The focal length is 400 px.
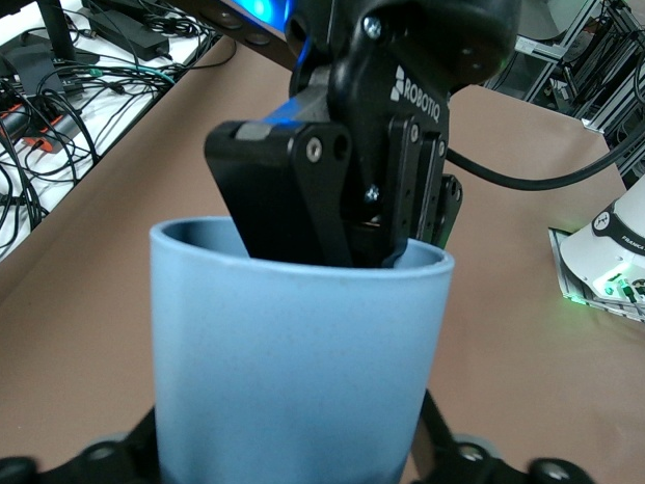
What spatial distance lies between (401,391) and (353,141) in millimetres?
65

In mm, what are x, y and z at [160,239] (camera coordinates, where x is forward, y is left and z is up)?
(90, 36, 1)

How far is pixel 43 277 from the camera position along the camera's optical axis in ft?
1.926

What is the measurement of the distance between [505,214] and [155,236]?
922 mm

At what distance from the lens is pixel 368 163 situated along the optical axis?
113 mm

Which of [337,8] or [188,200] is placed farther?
[188,200]

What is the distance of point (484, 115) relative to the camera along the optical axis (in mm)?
1161

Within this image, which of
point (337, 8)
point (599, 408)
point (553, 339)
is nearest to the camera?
point (337, 8)

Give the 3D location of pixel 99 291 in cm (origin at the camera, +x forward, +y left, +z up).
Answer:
(59.1, 32.9, -7.3)

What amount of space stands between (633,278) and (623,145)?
2.068 ft

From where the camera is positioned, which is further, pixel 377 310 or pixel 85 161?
pixel 85 161

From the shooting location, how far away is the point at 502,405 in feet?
1.990

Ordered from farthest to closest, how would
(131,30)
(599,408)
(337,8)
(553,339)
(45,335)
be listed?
(131,30), (553,339), (599,408), (45,335), (337,8)

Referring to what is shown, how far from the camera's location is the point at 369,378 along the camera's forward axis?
89mm

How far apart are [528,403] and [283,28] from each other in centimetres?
65.6

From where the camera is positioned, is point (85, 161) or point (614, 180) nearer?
point (85, 161)

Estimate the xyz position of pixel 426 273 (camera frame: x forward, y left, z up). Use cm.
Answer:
(8.9, -2.3, -0.7)

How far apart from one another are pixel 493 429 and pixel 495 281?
0.281m

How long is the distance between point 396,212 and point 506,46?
58mm

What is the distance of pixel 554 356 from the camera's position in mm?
683

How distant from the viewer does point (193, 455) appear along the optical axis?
0.315 feet

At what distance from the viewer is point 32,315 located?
55.1cm

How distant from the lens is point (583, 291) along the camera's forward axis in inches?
31.16
